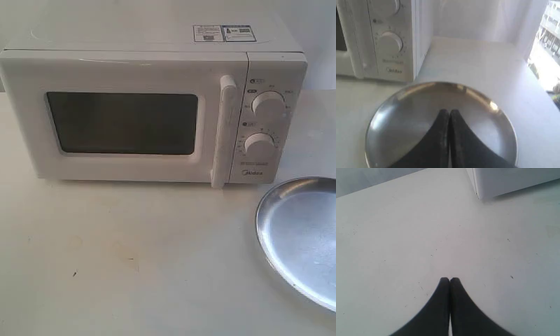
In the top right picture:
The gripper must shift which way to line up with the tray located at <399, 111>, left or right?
left
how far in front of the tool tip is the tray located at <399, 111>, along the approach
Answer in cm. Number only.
19.6
